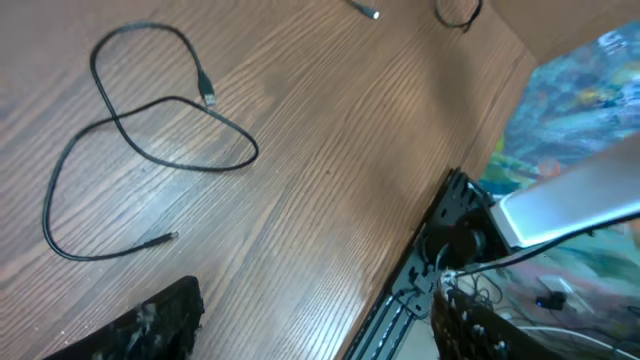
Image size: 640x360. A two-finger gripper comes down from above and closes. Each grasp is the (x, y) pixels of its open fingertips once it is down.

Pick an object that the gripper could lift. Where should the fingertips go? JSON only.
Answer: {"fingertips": [[142, 233], [151, 257]]}

